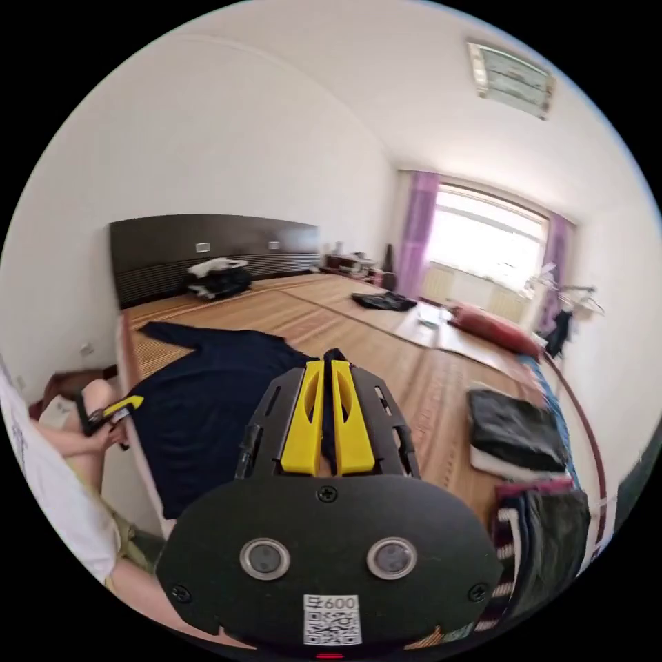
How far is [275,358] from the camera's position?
0.759 m

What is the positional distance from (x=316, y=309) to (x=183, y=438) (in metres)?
1.038

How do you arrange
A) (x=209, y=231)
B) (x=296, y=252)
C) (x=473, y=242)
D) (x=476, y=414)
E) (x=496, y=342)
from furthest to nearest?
(x=473, y=242), (x=296, y=252), (x=209, y=231), (x=496, y=342), (x=476, y=414)

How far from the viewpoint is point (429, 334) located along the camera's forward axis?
1174 millimetres

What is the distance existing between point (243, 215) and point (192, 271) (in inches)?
33.46

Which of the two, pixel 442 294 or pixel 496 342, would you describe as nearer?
pixel 496 342

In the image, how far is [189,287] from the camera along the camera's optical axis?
1316mm

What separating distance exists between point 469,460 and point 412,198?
17.082ft

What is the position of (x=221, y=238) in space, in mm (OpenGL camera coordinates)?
(-1029, 938, -1499)

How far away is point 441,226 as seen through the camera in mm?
3750

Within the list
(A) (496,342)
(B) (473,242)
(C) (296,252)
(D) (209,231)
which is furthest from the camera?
(B) (473,242)

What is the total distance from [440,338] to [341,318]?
63.3 centimetres

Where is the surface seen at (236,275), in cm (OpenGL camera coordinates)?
(-68.7, 46.2, -127.3)

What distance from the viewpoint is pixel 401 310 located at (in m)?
1.556

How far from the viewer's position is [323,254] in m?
2.868

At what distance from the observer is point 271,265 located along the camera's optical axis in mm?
2102

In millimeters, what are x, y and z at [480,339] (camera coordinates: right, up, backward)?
(1047, -3, -1130)

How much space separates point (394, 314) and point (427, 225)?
3.794 meters

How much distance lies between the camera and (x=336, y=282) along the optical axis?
2.151m

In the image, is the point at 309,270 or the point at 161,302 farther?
the point at 309,270

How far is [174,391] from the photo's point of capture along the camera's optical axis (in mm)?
501

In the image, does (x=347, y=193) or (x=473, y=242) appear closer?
(x=347, y=193)

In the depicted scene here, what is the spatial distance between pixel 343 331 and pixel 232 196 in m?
1.712
